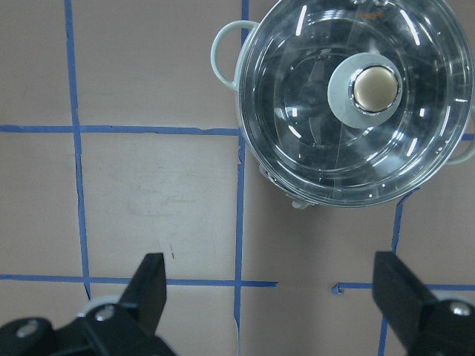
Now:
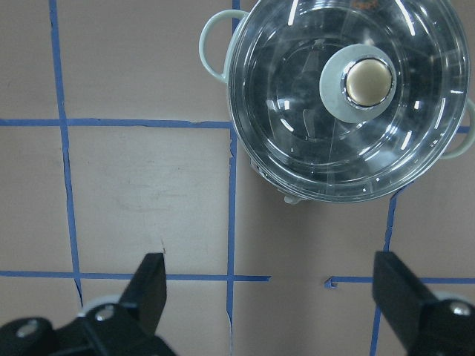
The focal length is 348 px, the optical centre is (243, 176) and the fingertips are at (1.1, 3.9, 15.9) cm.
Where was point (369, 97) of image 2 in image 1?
[376, 103]
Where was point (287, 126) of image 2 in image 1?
[295, 133]
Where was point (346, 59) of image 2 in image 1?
[354, 67]
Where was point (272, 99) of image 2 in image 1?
[280, 107]
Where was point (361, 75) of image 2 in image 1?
[368, 82]
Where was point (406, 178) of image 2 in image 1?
[412, 183]
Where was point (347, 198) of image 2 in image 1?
[354, 202]
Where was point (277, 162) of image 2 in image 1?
[286, 167]
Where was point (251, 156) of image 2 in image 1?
[261, 161]
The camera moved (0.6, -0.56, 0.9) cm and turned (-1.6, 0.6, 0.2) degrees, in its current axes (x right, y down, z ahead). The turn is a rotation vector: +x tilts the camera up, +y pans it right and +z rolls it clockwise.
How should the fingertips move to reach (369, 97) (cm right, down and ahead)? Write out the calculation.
In image 1: (376, 103)
Lens distortion: small
Corrected for the turn = (376, 103) rotated by (1.6, -0.6, -0.2) degrees = (372, 93)
Shift in y = 93 - 97 = -4 px, too small to triangulate
Depth ~ 28.7 cm
Right of the camera = (x - centre x) * depth / focal length = (369 - 243) * 28.7 / 348 = 10.4 cm
Down from the camera = (y - centre y) * depth / focal length = (97 - 176) * 28.7 / 348 = -6.5 cm
Offset = (right, down, depth) - fingertips = (10.4, -6.5, 28.7) - (1.1, 3.9, 15.9) = (9.3, -10.4, 12.8) cm
Between the fingers? no
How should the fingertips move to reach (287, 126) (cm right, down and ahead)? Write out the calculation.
In image 1: (295, 133)
Lens distortion: small
Corrected for the turn = (295, 133) rotated by (1.6, -0.6, -0.2) degrees = (291, 123)
Shift in x = 291 - 287 = 4 px, too small to triangulate
Depth ~ 39.1 cm
Right of the camera = (x - centre x) * depth / focal length = (287 - 243) * 39.1 / 348 = 4.9 cm
Down from the camera = (y - centre y) * depth / focal length = (126 - 176) * 39.1 / 348 = -5.6 cm
Offset = (right, down, depth) - fingertips = (4.9, -5.6, 39.1) - (1.1, 3.9, 15.9) = (3.8, -9.5, 23.2) cm
Between the fingers? no
